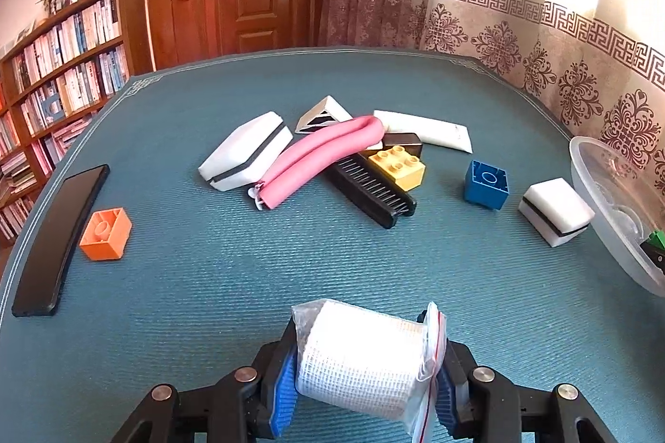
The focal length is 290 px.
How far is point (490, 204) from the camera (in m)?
0.212
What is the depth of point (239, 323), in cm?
14.3
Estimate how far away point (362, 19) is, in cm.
66.6
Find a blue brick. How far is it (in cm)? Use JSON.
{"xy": [484, 181], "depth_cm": 20.9}
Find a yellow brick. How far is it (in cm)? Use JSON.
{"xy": [402, 166], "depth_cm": 20.5}
